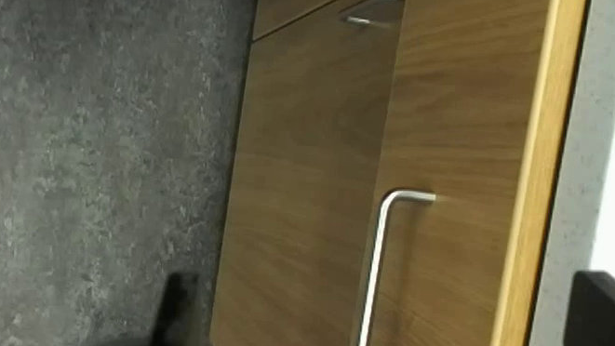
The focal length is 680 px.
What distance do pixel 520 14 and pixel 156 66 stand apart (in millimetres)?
826

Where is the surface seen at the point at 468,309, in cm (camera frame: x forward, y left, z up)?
(34.5, -7.9, -6.8)

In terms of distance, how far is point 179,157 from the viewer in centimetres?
111.1

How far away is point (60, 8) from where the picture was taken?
3.395ft

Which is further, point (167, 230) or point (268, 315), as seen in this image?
point (167, 230)

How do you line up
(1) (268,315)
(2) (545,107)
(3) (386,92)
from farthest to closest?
(1) (268,315) > (3) (386,92) > (2) (545,107)

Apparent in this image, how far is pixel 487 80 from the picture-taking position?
358 millimetres

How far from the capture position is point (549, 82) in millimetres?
323

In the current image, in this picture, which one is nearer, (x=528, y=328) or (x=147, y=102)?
(x=528, y=328)

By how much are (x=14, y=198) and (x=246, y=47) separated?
0.44 metres

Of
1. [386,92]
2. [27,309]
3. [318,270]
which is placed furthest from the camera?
[27,309]

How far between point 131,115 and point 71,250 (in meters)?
0.24

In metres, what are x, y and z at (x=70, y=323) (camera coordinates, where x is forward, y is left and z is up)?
(1.074, 0.387, -0.245)

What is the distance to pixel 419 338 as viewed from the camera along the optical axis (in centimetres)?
38.3

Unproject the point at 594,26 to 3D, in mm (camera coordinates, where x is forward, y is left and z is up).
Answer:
(317, -126, 64)

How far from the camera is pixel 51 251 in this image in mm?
1060

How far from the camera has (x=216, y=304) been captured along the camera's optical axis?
3.466 feet

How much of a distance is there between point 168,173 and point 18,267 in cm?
28.2

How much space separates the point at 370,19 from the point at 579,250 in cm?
33.7

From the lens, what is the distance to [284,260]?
0.74m

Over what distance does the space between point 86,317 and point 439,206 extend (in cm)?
85.3

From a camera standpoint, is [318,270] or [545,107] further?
[318,270]

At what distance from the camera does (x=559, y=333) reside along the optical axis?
307 millimetres
